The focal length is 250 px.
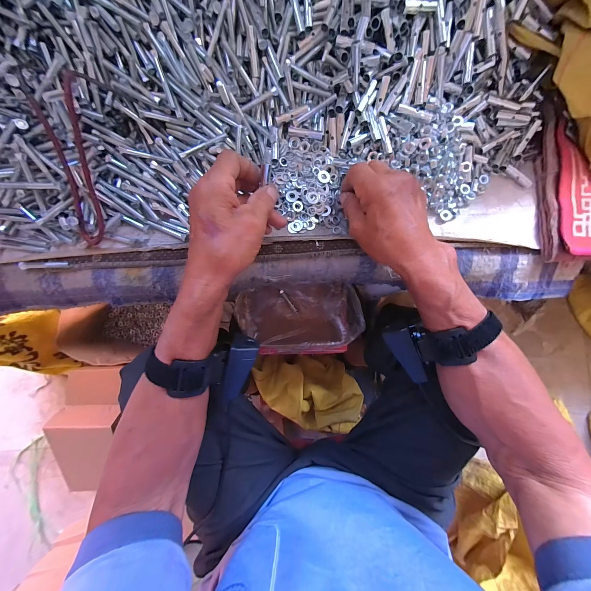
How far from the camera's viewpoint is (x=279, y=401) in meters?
0.667

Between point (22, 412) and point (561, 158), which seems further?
point (22, 412)

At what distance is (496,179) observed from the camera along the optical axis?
33.7cm

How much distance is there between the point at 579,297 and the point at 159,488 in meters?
1.262

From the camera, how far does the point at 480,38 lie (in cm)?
28.6

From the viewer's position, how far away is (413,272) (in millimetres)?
240

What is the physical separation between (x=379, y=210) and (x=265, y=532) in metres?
0.374

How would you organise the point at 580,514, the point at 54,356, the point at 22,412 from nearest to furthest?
1. the point at 580,514
2. the point at 54,356
3. the point at 22,412

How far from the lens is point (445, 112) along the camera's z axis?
303mm

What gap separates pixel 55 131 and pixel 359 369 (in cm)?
79.0

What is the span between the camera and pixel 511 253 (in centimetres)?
33.7

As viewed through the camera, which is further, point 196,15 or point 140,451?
point 196,15

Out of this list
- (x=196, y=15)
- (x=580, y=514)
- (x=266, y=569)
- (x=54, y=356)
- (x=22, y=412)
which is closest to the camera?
(x=580, y=514)

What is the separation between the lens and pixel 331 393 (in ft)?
2.073

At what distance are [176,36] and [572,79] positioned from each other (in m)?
0.427

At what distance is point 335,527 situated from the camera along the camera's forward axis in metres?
0.279

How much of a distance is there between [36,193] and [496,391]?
0.513 metres

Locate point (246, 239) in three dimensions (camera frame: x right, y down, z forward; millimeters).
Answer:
(-42, -48, 211)

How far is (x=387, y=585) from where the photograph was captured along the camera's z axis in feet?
0.725

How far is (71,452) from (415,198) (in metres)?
0.772

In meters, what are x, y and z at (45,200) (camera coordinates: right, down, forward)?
(-0.280, -0.107, 0.278)

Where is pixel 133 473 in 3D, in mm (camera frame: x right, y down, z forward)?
(-144, 158, 220)

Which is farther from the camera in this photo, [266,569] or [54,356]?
[54,356]
